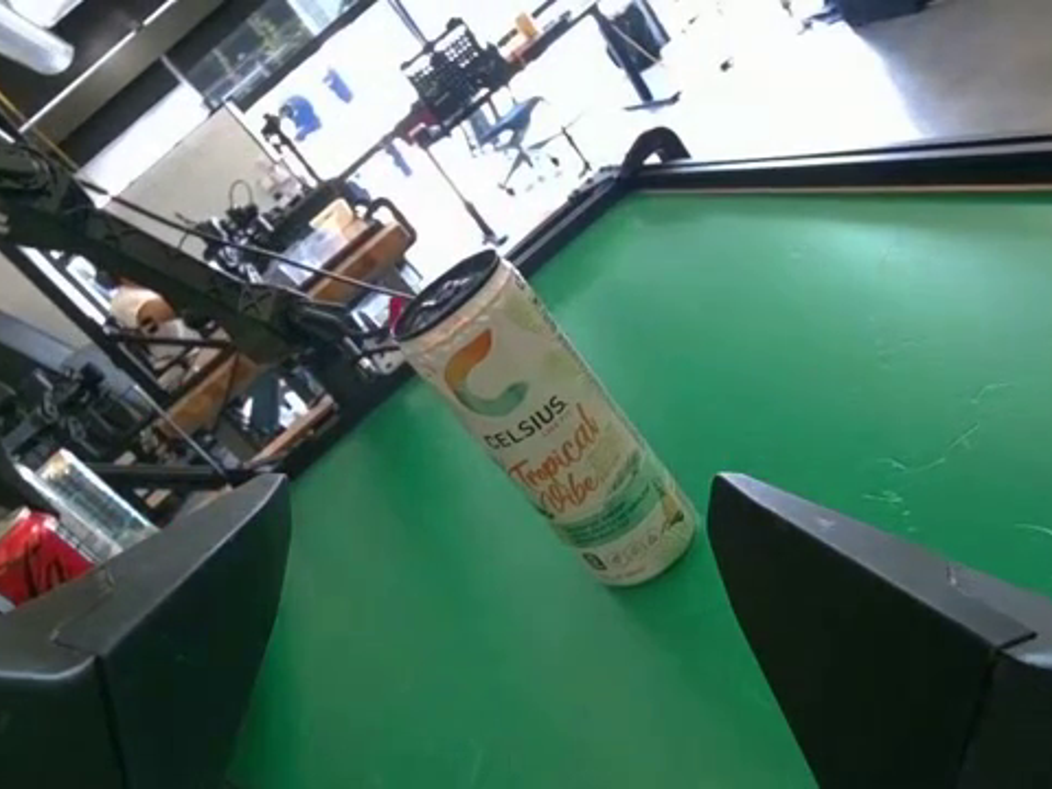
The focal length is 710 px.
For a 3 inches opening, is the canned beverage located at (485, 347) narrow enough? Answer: Yes
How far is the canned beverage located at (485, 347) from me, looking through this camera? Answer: 10.6 inches
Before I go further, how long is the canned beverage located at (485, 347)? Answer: 6.5 inches
